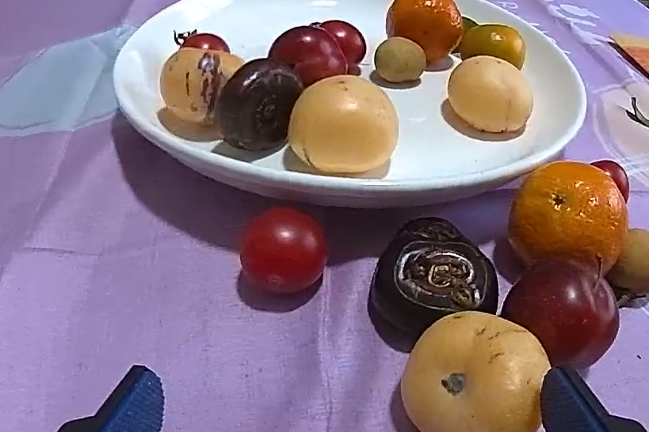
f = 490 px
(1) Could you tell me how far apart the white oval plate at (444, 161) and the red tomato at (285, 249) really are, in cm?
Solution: About 9.8 centimeters.
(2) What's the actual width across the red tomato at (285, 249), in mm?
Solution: About 29 millimeters.
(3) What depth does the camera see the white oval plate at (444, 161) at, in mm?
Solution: About 223 millimeters.
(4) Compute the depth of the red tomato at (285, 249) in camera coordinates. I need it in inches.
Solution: About 6.3 inches.
